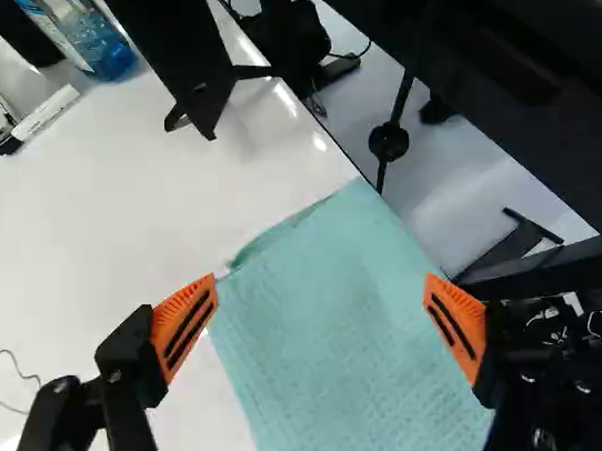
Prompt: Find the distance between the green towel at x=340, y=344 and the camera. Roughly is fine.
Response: 21cm

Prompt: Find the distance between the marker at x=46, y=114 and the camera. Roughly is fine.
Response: 34cm

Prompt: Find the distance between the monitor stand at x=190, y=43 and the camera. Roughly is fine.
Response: 20cm

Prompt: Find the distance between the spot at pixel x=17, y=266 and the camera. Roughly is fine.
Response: 28cm

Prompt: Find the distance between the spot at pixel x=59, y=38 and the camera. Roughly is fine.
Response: 30cm

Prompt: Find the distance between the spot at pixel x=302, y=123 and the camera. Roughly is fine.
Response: 30cm

